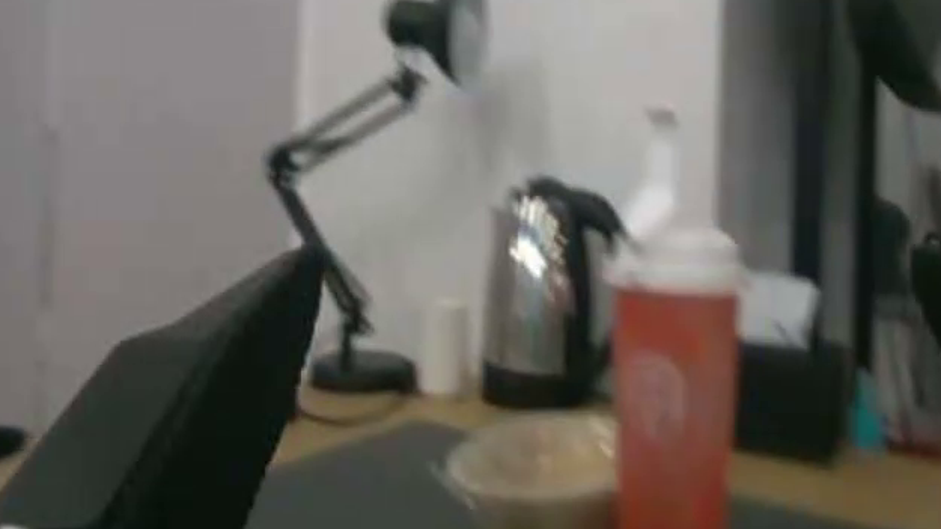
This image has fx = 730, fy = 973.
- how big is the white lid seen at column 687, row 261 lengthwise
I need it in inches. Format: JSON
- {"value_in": 2.8}
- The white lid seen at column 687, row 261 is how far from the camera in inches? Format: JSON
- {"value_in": 16.1}
